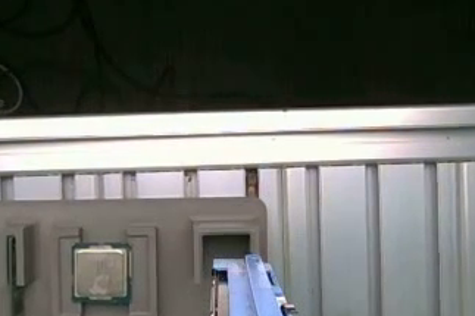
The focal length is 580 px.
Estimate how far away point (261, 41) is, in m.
1.218
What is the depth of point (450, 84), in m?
1.235
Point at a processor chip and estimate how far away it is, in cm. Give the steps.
Position in the image: (100, 265)
Edges: (102, 244), (102, 302)
Size in pixels = 302 - 244 = 58 px
Actual size: about 3.6 cm
Distance = focal length * actual size / size in pixels = 580 * 3.6 / 58 = 36.0 cm
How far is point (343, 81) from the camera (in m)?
1.226
